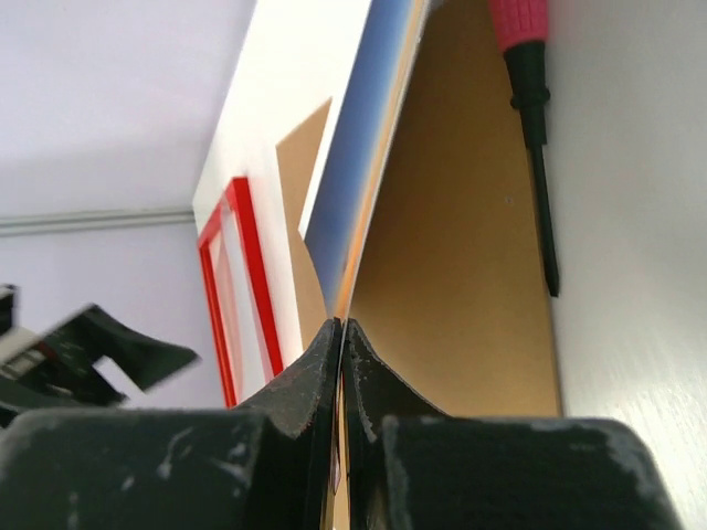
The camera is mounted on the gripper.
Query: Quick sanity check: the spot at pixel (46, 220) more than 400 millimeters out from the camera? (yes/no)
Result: Yes.
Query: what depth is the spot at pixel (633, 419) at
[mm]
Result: 169 millimeters, roughly.
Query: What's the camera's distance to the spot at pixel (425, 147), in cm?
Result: 24.9 centimeters or so.
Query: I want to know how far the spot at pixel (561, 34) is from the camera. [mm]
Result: 175 millimeters, roughly.
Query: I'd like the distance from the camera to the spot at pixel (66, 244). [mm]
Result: Roughly 888 millimeters.
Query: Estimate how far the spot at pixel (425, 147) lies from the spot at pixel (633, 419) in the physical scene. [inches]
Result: I'd say 6.6 inches.
